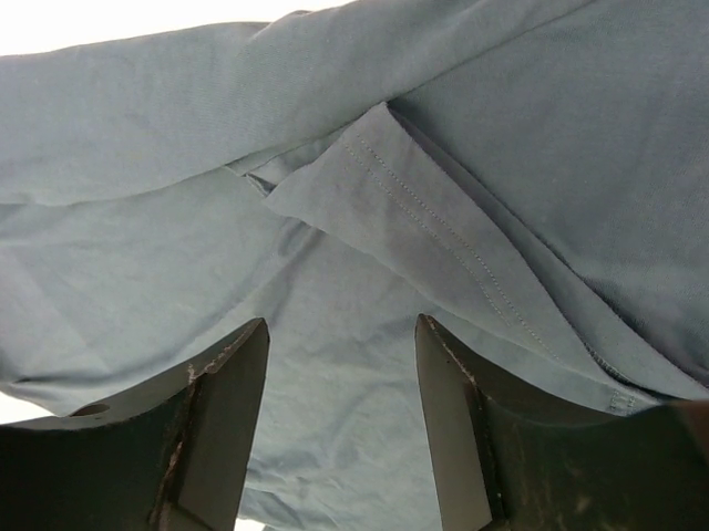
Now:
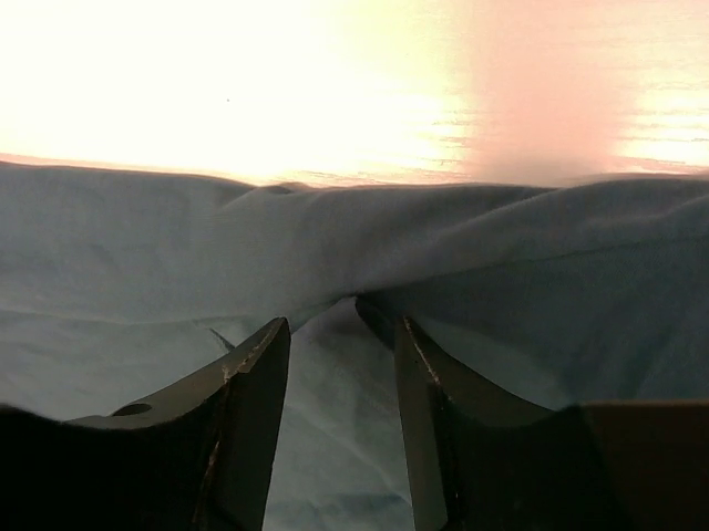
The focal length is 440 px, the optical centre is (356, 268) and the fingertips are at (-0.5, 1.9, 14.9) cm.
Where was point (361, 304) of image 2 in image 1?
[389, 113]
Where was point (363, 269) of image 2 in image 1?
[390, 71]
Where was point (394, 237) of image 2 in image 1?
[417, 32]
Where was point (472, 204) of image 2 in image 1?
out of view
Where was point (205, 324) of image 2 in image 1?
[242, 169]
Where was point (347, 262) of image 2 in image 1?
[374, 67]
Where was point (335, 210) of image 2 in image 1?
[358, 17]
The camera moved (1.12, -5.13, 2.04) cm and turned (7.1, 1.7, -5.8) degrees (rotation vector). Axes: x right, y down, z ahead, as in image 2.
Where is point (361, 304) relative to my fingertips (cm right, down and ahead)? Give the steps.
Match in image 1: (389, 113)
Lens distortion: small
With the camera's turn undone = (389, 113) rotated by (-7.1, -1.7, 5.8) degrees = (387, 175)
Disparity in y = 175 - 304 = -129 px
Pixels from centre = 175 - 268 = -93 px
Depth = (focal length * move down - pixels from centre * move ahead) / disparity = (440 * (-5.13) - (-93) * 2.04) / (-129) = (-2257.2 - (-189.72)) / (-129) = -2067.48 / (-129) = 16.0 cm
Right of the camera = (x - centre x) * depth / focal length = (361 - 356) * 16.0 / 440 = 0.2 cm
Down from the camera = (y - centre y) * depth / focal length = (304 - 268) * 16.0 / 440 = 1.3 cm
From the fingertips = (right, down, depth) - fingertips = (0.2, 1.3, 16.0) - (-0.5, 1.9, 14.9) = (0.7, -0.6, 1.1) cm
Would closing now pinch that exact spot? maybe
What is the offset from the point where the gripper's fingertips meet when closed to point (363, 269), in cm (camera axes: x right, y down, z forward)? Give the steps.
Match in image 1: (390, 71)
Lens distortion: small
With the camera's turn undone = (390, 71) rotated by (-7.1, -1.7, 5.8) degrees = (392, 137)
Disparity in y = 137 - 269 = -132 px
Pixels from centre = 137 - 268 = -131 px
Depth = (focal length * move down - pixels from centre * move ahead) / disparity = (440 * (-5.13) - (-131) * 2.04) / (-132) = (-2257.2 - (-267.24)) / (-132) = -1989.96 / (-132) = 15.1 cm
Right of the camera = (x - centre x) * depth / focal length = (363 - 356) * 15.1 / 440 = 0.2 cm
Down from the camera = (y - centre y) * depth / focal length = (269 - 268) * 15.1 / 440 = 0.0 cm
From the fingertips = (right, down, depth) - fingertips = (0.2, 0.0, 15.1) - (-0.5, 1.9, 14.9) = (0.7, -1.9, 0.2) cm
Would closing now pinch that exact spot? no
